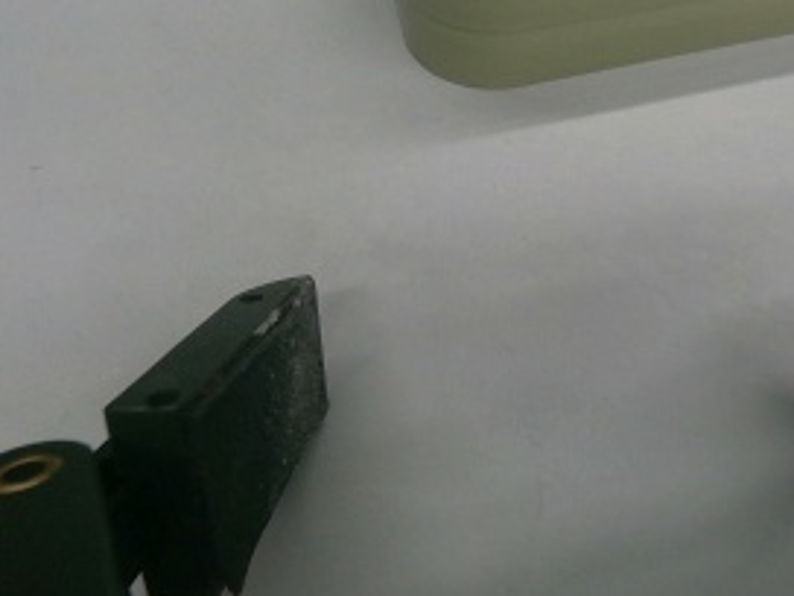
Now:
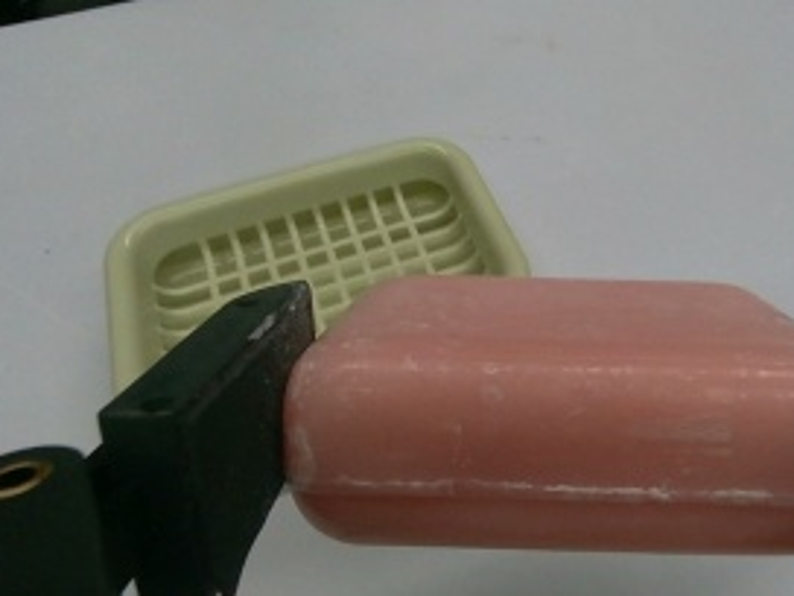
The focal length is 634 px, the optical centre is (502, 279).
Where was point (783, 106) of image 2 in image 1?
out of view
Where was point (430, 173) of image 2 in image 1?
out of view
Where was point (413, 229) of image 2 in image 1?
out of view
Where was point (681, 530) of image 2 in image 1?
moved
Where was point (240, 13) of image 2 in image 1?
out of view
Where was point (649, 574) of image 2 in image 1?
out of view
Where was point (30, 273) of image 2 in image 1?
out of view
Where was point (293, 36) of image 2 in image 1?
out of view
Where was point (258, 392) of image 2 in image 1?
on the gripper
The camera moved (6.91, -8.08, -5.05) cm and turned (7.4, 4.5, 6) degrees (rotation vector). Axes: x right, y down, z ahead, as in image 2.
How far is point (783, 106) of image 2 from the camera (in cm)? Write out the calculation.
In image 1: out of view, so can't triangulate
Depth ≈ 29.2 cm
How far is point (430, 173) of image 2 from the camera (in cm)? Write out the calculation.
In image 1: out of view, so can't triangulate
Depth ≈ 22.8 cm
